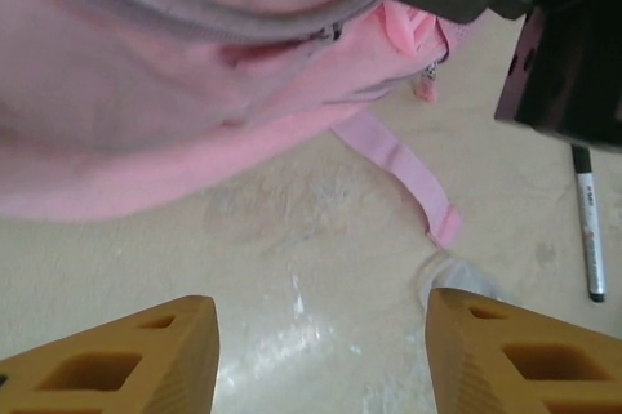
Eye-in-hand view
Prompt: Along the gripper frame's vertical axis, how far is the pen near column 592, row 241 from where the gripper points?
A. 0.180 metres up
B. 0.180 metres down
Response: B

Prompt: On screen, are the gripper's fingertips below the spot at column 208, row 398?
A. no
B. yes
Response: A

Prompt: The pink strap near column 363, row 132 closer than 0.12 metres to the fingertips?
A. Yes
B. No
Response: B

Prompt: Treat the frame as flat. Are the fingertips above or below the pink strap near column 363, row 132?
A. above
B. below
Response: B

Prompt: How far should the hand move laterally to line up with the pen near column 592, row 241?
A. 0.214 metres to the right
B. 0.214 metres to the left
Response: A

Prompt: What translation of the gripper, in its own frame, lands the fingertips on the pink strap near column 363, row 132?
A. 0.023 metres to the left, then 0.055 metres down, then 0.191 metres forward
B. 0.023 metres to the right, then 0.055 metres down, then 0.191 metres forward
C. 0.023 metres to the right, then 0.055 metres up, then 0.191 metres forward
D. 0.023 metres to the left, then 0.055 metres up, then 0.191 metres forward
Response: B

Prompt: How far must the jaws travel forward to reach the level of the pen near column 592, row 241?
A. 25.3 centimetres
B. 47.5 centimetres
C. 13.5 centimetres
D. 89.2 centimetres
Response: A

